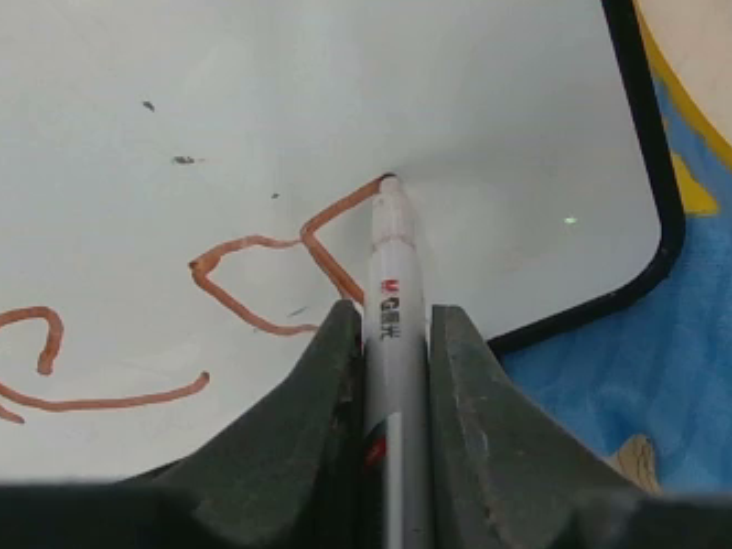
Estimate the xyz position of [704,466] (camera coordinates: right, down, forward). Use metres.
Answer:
(0.074, 0.042, 0.209)

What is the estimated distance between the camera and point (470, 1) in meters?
0.175

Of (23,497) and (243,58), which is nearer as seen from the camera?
(23,497)

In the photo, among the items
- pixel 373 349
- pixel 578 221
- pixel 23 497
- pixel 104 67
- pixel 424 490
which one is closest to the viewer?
pixel 23 497

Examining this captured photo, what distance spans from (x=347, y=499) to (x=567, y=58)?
11.2cm

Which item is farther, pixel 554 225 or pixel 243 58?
pixel 554 225

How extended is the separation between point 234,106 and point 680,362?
4.48 inches

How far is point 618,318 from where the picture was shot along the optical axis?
0.729 ft

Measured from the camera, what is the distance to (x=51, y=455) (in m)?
0.235

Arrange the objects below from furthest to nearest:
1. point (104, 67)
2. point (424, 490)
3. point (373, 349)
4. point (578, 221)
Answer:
point (578, 221), point (104, 67), point (373, 349), point (424, 490)

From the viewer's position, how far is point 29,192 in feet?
0.619

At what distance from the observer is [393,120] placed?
7.41 inches

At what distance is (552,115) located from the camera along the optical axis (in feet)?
0.624

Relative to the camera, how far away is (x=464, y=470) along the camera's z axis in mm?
85

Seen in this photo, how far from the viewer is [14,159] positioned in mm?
183

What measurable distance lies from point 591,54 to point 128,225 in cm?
9.9

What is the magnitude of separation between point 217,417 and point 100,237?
0.193 feet

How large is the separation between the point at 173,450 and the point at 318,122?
0.321ft

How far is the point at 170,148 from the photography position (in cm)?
18.6

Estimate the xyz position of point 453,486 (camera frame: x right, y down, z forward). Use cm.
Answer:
(0.8, 1.9, 8.7)

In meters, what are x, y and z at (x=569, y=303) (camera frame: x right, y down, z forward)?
(0.047, 0.006, 0.220)

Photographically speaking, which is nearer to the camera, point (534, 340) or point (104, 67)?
point (104, 67)

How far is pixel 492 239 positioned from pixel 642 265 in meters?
0.036
